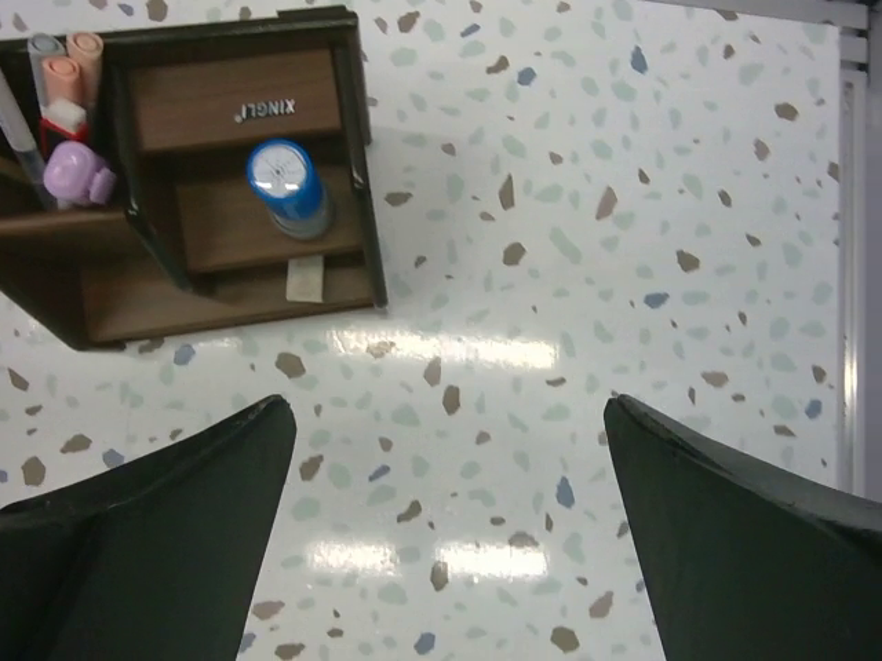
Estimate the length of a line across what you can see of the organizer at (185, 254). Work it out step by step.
Actual size ≈ 16.1 cm
Edge pixels: (163, 29), (200, 329)
Size in pixels = sqrt((200 - 163)^2 + (329 - 29)^2) = 302 px
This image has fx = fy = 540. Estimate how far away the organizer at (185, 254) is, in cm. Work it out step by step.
Depth = focal length * actual size / size in pixels = 540 * 16.1 / 302 = 28.8 cm
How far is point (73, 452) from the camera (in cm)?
35.2
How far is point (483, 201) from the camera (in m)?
0.391
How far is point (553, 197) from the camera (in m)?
0.397
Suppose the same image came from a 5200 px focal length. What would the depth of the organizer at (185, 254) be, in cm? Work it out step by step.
Depth = focal length * actual size / size in pixels = 5200 * 16.1 / 302 = 277.2 cm
